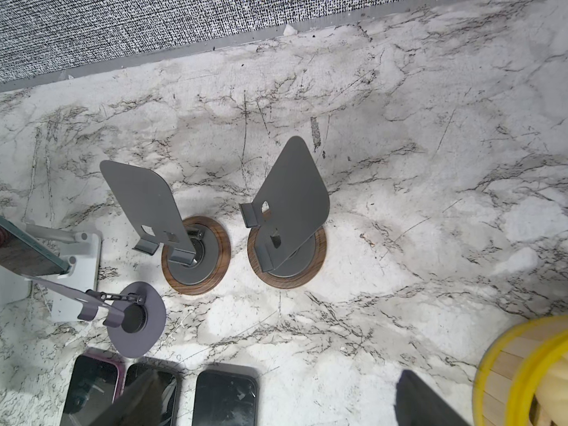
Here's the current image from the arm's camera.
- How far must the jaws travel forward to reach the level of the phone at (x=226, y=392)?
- 13.1 cm
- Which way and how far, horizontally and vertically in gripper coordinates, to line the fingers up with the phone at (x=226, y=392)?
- Left by 5.7 cm, then down by 18.7 cm
